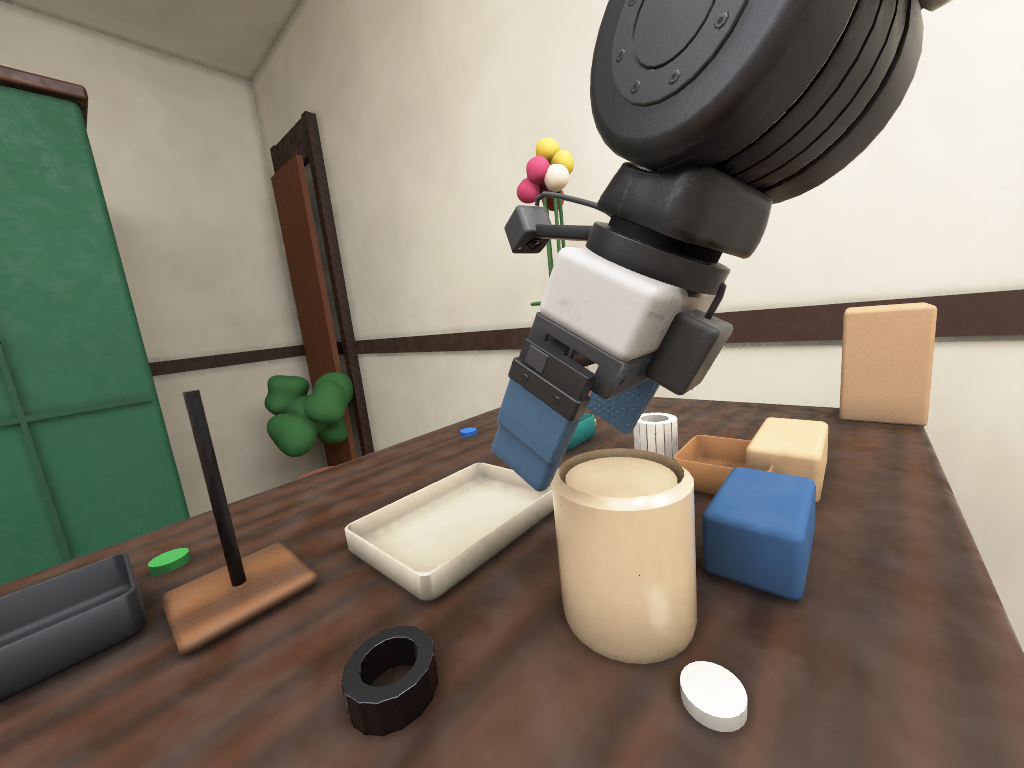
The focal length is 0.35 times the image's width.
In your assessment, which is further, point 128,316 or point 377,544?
point 128,316

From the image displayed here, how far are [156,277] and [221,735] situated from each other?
2569mm

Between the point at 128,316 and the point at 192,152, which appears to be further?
the point at 192,152

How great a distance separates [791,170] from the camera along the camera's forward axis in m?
0.157

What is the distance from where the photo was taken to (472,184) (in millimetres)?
1312

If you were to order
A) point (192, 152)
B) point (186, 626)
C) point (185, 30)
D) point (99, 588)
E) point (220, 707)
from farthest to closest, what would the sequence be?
1. point (192, 152)
2. point (185, 30)
3. point (99, 588)
4. point (186, 626)
5. point (220, 707)

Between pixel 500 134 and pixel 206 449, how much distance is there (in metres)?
1.238

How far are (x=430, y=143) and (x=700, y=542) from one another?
154.4 centimetres

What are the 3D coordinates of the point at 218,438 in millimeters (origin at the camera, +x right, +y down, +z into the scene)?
(-1685, 313, 2220)

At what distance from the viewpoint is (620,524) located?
8.11 inches

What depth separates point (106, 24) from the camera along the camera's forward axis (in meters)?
1.780

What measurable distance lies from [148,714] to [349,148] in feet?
6.694

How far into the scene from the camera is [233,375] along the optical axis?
2263 millimetres

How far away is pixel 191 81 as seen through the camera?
2.074m

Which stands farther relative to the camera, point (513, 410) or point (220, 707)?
point (220, 707)

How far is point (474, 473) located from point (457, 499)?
1.93 inches

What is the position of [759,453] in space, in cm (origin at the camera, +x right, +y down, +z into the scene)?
(24.3, 6.8, 38.0)

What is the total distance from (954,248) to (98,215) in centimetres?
209.7

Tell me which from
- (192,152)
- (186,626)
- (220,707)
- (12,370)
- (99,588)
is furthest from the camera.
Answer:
(192,152)

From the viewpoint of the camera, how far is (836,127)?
14.2 cm

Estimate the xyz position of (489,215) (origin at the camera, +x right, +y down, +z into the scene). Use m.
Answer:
(-0.075, -0.562, 1.290)

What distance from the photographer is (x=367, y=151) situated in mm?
1661

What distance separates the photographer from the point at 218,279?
2.193 m
